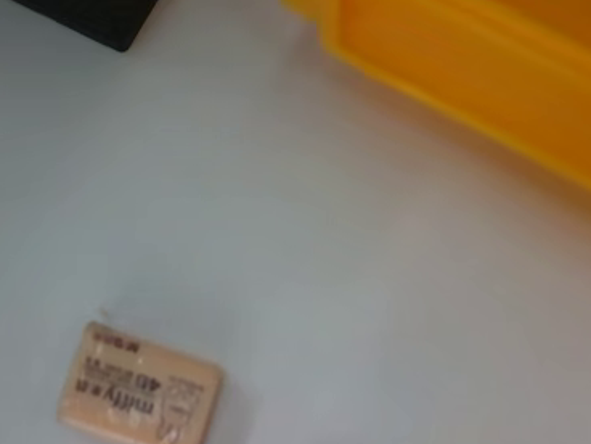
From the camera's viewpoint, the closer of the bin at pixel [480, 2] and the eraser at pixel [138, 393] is the bin.
